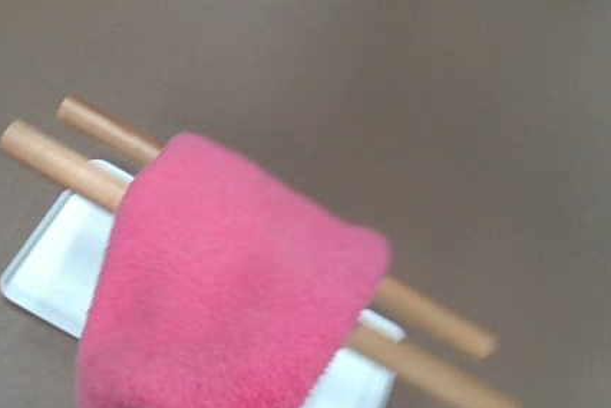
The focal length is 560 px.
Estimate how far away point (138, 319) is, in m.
0.151
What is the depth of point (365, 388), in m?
0.359
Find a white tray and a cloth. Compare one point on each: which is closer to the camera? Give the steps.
White tray: pixel (50, 277), depth ≈ 33.2 cm
Cloth: pixel (235, 285), depth ≈ 16.2 cm
Comparison: 16.2 < 33.2
Answer: cloth
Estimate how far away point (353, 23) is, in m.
0.479
